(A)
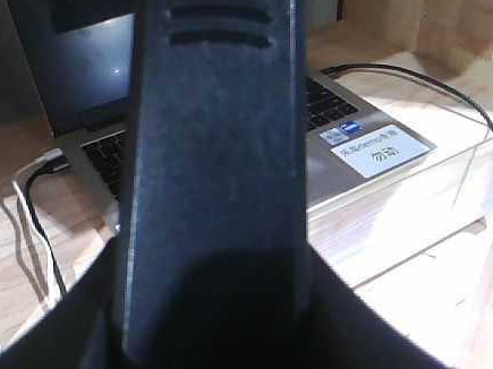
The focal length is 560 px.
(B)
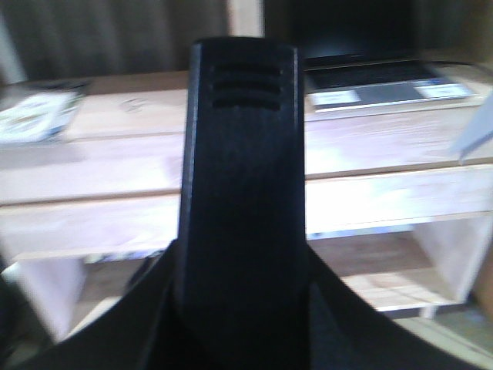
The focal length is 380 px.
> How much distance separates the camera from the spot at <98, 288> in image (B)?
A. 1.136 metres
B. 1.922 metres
A
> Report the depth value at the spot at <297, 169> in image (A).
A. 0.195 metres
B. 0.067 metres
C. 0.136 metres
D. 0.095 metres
D
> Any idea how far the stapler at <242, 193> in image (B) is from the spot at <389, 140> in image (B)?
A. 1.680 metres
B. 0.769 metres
B
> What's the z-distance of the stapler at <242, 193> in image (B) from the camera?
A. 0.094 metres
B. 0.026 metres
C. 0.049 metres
A
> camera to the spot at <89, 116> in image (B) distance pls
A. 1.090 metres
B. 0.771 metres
B
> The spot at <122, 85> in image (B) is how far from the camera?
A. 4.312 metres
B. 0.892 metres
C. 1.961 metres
B
